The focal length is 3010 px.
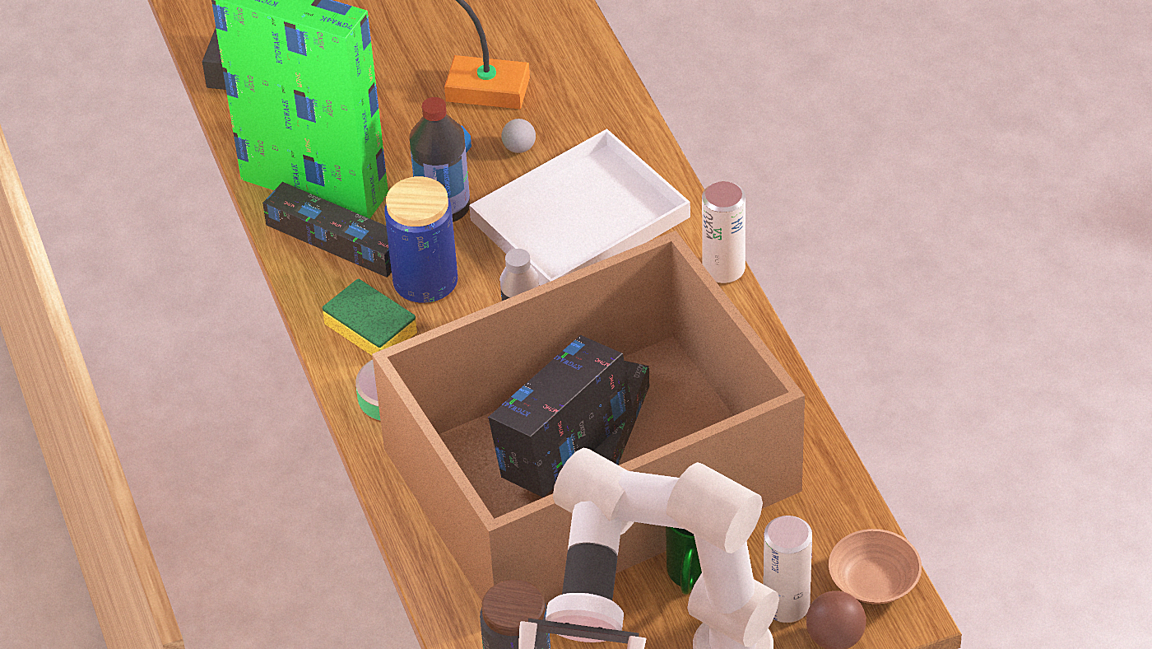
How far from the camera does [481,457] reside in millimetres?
3573

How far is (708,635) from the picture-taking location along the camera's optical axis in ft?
10.973

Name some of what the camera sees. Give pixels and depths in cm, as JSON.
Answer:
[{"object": "ball", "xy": [518, 136], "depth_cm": 389.4}, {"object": "box", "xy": [304, 98], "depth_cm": 373.6}]

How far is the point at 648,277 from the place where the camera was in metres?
3.596

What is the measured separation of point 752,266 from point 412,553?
135.6 centimetres

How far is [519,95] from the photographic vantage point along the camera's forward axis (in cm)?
396.3

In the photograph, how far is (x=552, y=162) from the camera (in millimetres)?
3876

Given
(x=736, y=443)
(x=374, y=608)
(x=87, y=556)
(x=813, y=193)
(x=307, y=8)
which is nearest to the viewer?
(x=736, y=443)

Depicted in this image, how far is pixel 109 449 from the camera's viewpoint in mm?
3039

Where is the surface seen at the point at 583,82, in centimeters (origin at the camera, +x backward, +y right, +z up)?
(-401.4, 1.0, 32.2)

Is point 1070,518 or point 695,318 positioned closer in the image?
point 695,318

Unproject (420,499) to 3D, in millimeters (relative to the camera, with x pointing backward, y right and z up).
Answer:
(-3520, -182, -204)

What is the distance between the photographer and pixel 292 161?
3.836 meters

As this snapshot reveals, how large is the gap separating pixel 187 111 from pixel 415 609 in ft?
5.798

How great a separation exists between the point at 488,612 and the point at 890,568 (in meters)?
0.490

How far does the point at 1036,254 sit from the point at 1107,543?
1.896 ft

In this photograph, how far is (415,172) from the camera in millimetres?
3800

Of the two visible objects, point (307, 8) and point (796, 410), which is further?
point (307, 8)
